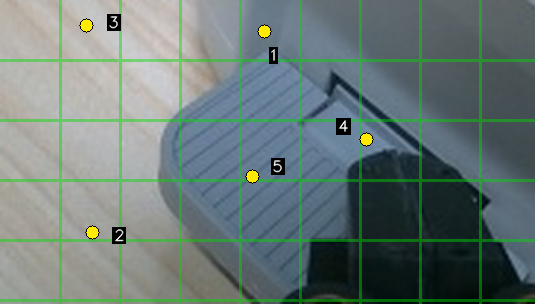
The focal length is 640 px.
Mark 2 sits 135 mm from the camera.
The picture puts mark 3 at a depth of 168 mm.
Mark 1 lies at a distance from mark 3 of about 61 mm.
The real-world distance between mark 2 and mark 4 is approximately 61 mm.
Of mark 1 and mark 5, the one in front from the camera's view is mark 5.
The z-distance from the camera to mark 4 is 111 mm.
